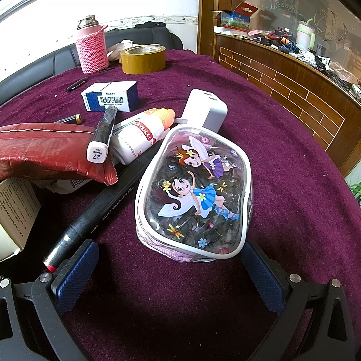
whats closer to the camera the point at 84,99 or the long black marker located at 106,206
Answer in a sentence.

The long black marker located at 106,206 is in front.

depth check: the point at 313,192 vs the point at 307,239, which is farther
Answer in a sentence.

I think the point at 313,192.

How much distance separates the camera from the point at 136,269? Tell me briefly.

3.9 in.

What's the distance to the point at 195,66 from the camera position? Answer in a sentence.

That's 13.4 in.

